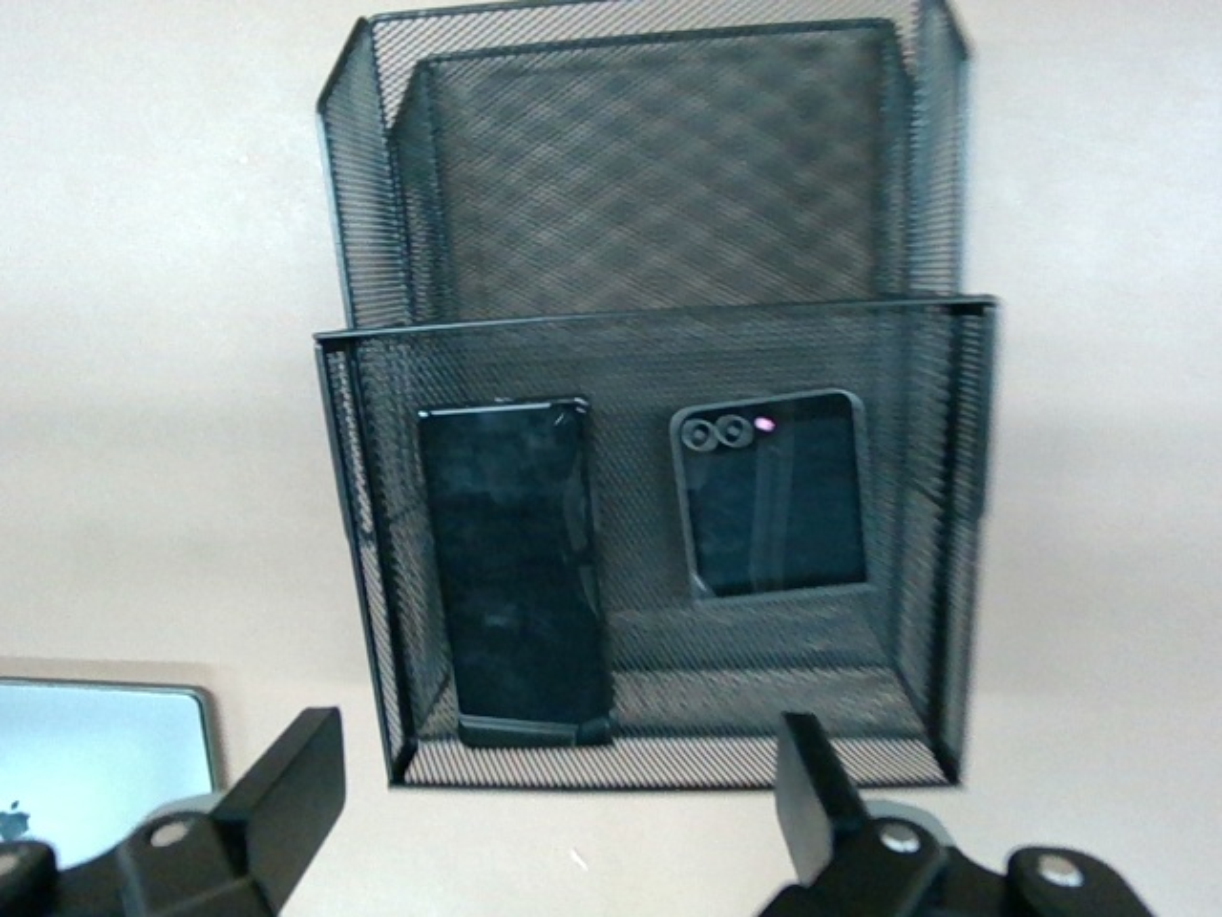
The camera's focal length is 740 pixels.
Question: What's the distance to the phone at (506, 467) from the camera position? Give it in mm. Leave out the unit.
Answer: 295

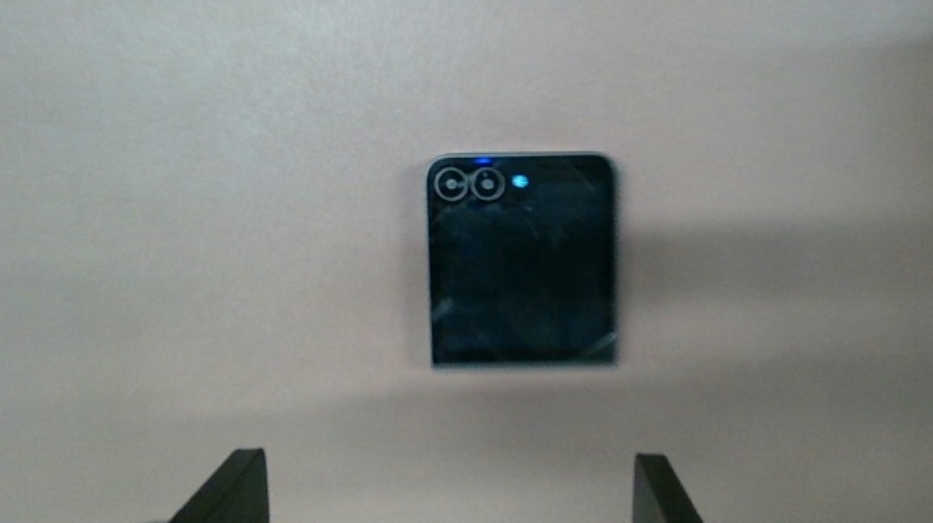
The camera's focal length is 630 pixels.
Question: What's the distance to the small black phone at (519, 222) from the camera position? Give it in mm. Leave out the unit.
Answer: 231

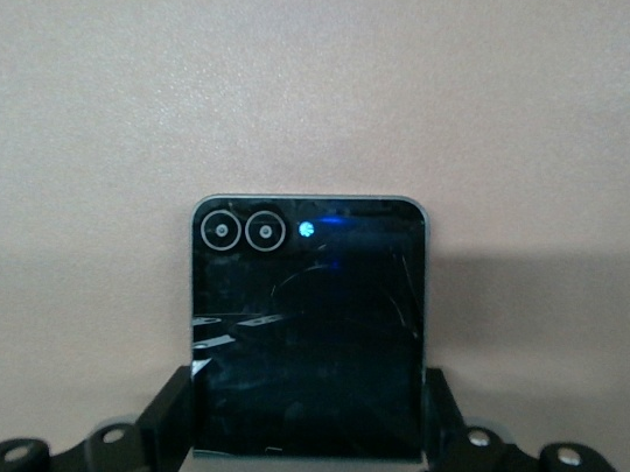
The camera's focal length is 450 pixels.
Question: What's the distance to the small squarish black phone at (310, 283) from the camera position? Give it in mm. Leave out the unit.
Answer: 135

